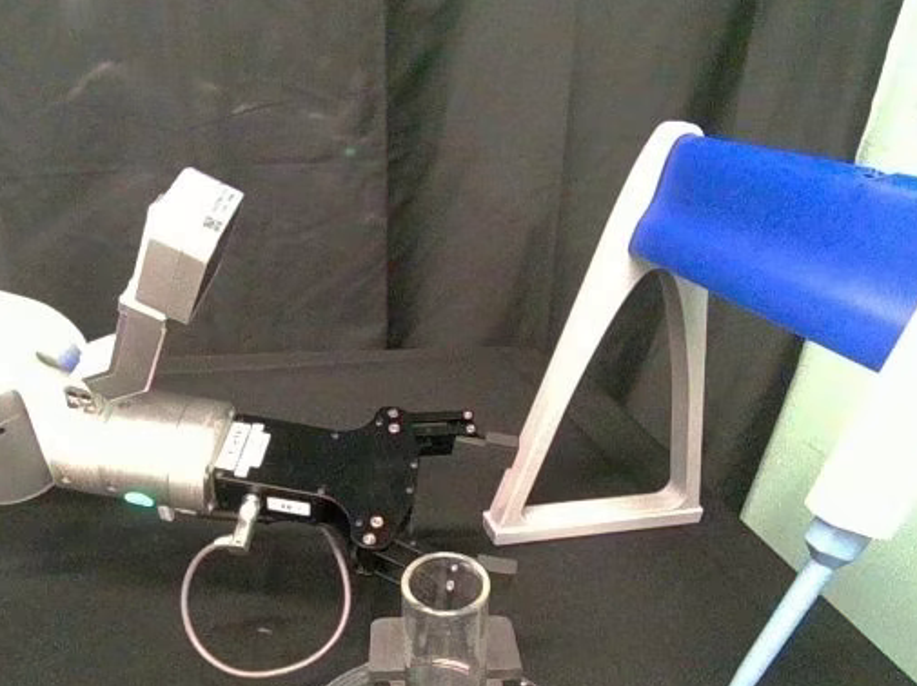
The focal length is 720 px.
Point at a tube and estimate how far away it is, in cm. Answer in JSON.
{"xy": [443, 587], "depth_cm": 14.3}
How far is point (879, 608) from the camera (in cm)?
76.6
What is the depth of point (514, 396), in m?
0.719
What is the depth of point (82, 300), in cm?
75.1
